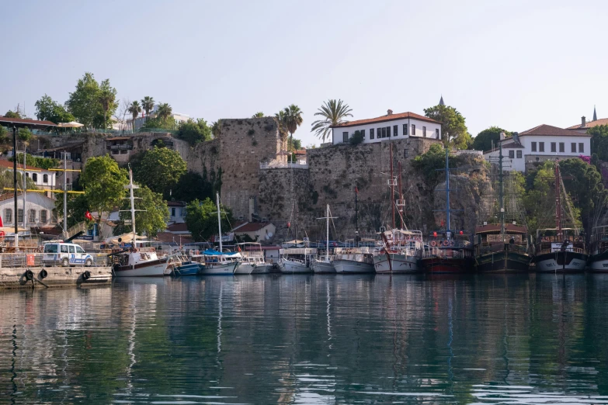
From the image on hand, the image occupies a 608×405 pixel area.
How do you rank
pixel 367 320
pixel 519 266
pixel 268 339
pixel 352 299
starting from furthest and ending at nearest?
pixel 519 266
pixel 352 299
pixel 367 320
pixel 268 339

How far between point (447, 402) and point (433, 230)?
60999 millimetres

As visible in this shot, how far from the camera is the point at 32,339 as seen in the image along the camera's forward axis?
75.2ft

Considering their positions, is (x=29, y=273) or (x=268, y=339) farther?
(x=29, y=273)

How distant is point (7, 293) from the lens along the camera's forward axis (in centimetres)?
3944

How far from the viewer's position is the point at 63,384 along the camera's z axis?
1670 cm

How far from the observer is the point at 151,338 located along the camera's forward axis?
76.1 feet

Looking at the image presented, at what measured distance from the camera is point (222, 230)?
76.4m

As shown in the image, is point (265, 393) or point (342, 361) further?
point (342, 361)

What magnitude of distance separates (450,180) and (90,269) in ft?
126

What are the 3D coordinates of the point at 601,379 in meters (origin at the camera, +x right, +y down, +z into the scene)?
(6.18, 3.69, 17.17)

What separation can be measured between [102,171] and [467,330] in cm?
5128

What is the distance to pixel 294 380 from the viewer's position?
17141mm

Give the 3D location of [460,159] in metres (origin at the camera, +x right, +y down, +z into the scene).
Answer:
(14.53, -3.99, 76.50)

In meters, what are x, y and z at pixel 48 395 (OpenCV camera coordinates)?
(-4.87, 3.68, 15.76)

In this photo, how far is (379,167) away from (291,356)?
6003cm

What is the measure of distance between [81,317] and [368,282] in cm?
2794

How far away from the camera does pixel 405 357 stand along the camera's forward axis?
19.9 metres

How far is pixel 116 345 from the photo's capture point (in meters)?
21.8

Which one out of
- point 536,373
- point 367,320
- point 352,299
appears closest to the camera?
point 536,373

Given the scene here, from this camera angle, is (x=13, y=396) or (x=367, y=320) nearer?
(x=13, y=396)

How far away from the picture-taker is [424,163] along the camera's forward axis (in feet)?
251

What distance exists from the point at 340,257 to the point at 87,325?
139ft
